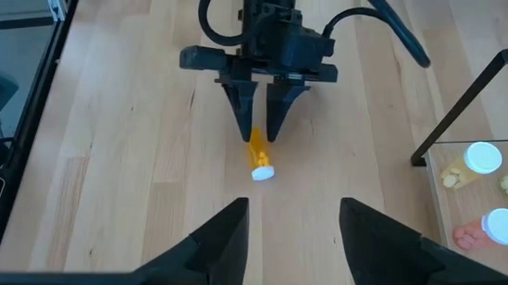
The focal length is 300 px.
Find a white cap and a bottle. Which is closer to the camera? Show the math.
White cap: pixel (502, 222), depth ≈ 22.3 cm
Bottle: pixel (477, 162), depth ≈ 24.6 cm
Comparison: 22.3 < 24.6
Closer to the camera: white cap
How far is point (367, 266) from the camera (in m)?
0.085
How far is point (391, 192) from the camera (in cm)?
34.7
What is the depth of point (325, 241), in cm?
33.2
